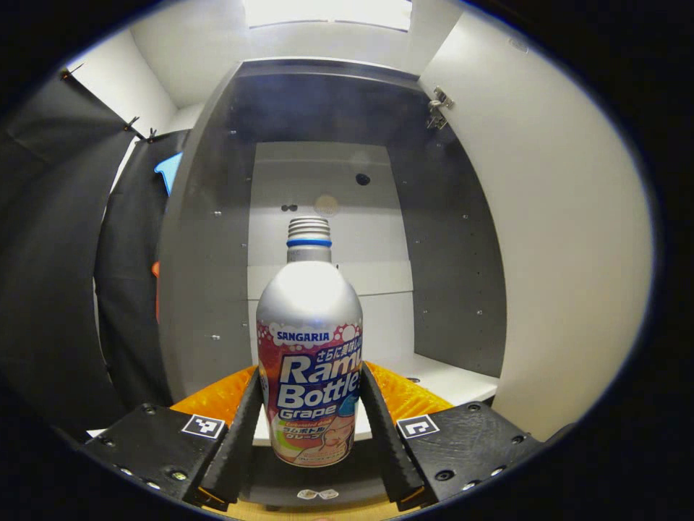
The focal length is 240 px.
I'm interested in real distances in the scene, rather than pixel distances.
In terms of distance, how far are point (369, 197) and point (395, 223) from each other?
94 millimetres

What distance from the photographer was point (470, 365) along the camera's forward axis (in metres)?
0.29

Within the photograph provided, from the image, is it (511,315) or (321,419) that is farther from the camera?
(511,315)

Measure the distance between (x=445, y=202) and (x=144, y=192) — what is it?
0.93 metres

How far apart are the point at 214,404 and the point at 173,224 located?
15.4 centimetres

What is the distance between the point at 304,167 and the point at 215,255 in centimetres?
37.5

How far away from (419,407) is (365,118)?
55.6cm

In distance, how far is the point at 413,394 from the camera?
9.8cm

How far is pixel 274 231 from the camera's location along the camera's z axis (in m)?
0.45

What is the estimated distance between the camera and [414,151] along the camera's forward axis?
43.5 centimetres

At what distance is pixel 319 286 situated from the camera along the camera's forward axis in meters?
0.11

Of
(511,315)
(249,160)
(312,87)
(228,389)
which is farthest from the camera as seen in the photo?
(249,160)

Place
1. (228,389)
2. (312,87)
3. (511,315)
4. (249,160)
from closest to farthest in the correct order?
1. (228,389)
2. (511,315)
3. (312,87)
4. (249,160)

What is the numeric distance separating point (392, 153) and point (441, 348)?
0.53 metres

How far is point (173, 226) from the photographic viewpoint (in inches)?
5.74

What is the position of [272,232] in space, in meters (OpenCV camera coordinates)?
(-0.151, -0.065, 0.453)

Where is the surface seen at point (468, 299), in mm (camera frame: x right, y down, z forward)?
(188, 66, 315)

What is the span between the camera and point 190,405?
0.07 metres

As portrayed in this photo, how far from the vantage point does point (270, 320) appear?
0.327 feet

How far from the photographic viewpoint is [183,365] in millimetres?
129

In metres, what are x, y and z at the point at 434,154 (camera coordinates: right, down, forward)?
(0.170, -0.220, 0.367)

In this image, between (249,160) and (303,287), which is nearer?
(303,287)

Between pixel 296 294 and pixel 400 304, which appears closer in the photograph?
pixel 296 294
